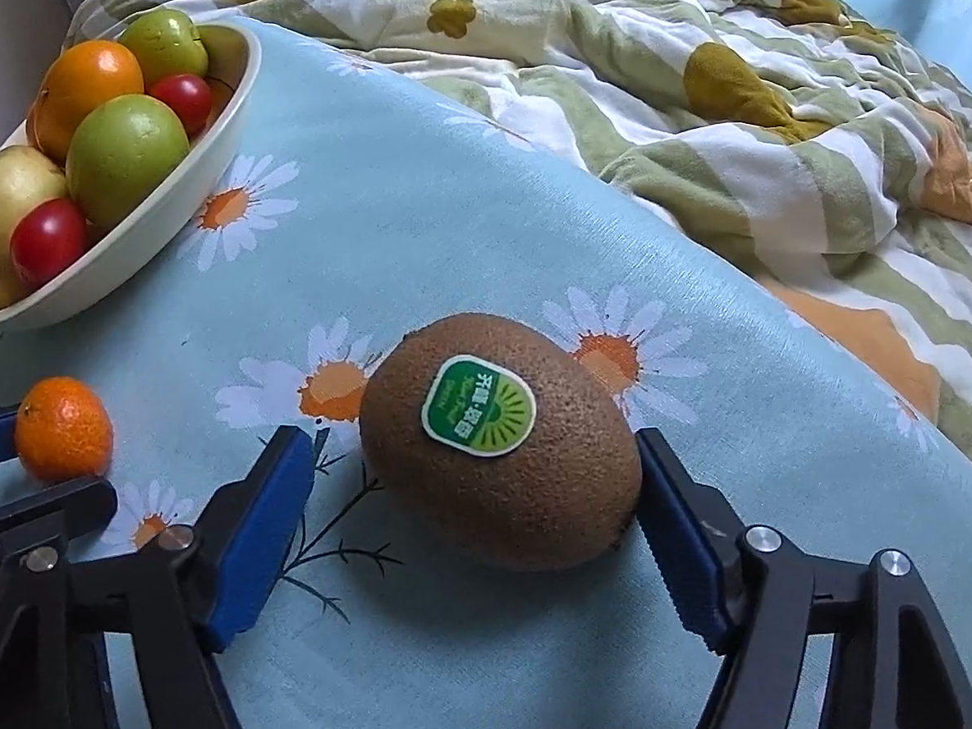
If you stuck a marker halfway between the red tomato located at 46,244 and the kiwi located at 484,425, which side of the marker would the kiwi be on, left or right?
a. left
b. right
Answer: b
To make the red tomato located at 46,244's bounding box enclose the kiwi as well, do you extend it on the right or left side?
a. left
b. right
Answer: b
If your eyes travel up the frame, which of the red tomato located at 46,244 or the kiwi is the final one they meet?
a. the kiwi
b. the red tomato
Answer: b
